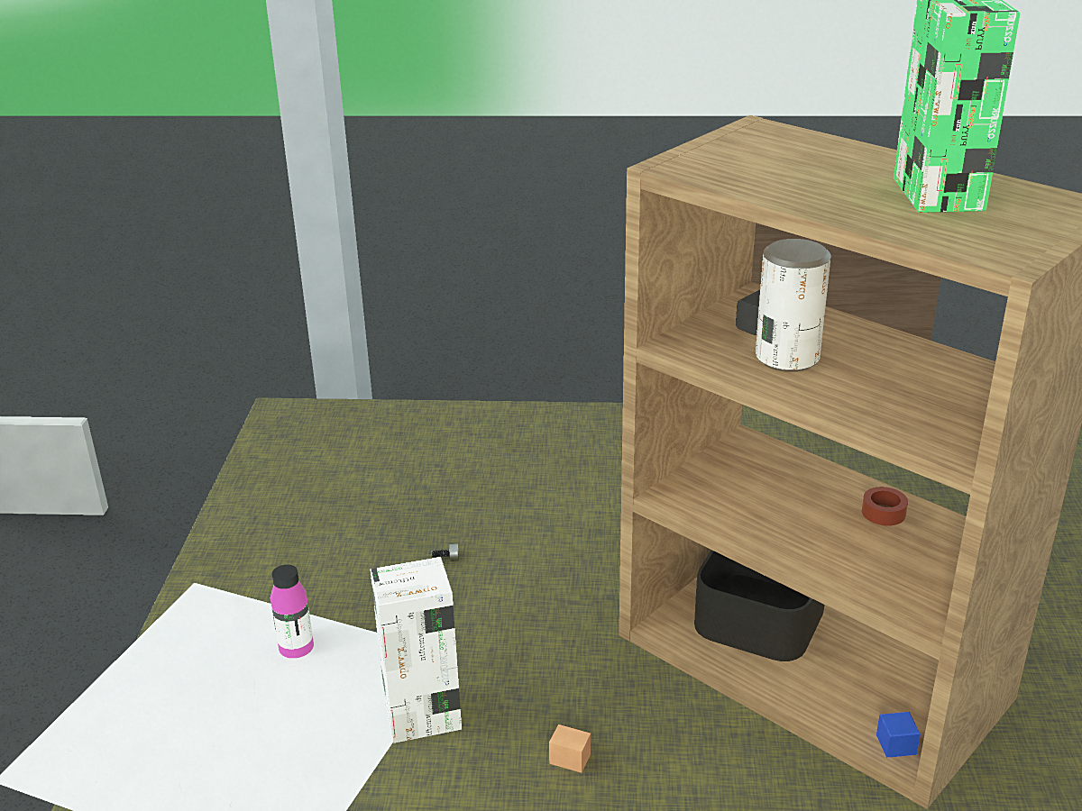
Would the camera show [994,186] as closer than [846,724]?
Yes

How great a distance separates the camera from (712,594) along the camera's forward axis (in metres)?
1.478

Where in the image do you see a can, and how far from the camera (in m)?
(792,305), 1.239 m

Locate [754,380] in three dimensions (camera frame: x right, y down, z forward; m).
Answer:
(0.215, -0.025, 1.268)

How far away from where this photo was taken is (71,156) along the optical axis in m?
5.311

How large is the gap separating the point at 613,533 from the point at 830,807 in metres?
0.524

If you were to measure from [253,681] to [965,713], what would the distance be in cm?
80.4

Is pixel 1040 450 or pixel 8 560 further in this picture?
pixel 8 560

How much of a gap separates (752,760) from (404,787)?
37.9 cm

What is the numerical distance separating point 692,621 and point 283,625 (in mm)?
496

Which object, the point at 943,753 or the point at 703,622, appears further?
the point at 703,622

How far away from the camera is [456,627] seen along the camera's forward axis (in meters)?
1.569

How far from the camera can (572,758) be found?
1.355 m

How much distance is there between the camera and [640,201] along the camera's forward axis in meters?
1.248

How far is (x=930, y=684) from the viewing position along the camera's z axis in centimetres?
144.3

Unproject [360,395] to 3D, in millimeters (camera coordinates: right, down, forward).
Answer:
(-451, -26, 3131)

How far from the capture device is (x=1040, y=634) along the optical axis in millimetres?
1538

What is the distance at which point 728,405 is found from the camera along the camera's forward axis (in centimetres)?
152.6
